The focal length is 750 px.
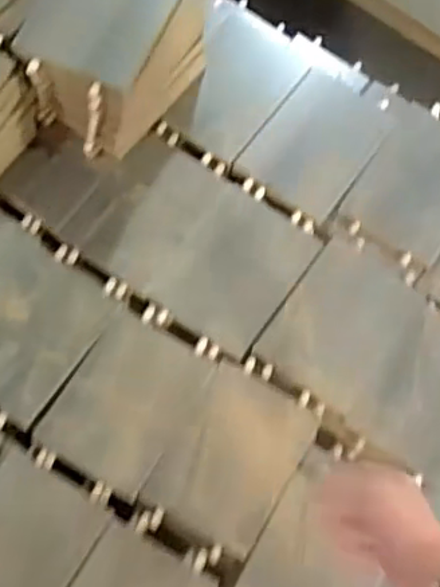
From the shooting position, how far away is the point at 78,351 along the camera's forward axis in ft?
2.479

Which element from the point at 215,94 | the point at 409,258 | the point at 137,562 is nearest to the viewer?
the point at 137,562

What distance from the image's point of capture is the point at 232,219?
2.635 feet

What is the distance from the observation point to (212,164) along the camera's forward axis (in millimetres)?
831

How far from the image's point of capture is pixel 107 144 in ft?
2.614

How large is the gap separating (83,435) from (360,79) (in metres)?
0.580

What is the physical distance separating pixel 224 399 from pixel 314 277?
0.534 feet

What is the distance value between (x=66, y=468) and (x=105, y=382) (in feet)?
0.295

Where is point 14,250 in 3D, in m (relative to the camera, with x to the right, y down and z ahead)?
(-0.214, -0.044, 0.794)

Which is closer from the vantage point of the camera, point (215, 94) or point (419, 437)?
point (419, 437)

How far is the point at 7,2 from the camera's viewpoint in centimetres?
75.4

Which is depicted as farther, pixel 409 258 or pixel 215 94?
pixel 215 94

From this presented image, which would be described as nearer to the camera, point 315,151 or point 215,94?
point 315,151

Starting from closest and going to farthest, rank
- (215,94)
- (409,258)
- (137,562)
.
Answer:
(137,562), (409,258), (215,94)

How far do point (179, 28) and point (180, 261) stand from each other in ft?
0.783

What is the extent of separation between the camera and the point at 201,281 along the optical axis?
2.565 feet

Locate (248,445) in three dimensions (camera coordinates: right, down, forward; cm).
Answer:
(2.9, 14.9, 72.8)

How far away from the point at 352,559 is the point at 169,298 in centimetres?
31.5

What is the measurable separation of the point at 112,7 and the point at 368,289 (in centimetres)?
38.0

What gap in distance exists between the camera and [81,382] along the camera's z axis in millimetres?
746

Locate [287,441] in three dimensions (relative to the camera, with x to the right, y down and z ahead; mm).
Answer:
(67, 146, 730)

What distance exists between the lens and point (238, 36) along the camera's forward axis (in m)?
0.969

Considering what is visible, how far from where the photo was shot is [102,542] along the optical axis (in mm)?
699
